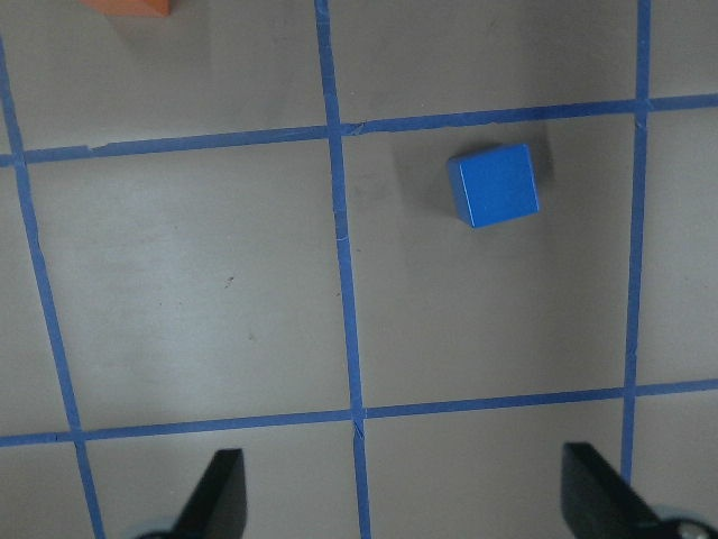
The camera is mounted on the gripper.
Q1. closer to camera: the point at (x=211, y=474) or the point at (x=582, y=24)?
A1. point at (x=211, y=474)

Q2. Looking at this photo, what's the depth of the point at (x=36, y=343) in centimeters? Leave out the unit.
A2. 43.6

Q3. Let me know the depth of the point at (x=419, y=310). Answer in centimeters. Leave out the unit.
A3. 43.4

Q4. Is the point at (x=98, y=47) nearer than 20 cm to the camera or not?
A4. nope

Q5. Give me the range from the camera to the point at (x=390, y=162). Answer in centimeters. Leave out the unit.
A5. 40.7

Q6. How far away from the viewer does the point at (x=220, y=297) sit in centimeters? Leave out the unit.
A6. 43.0

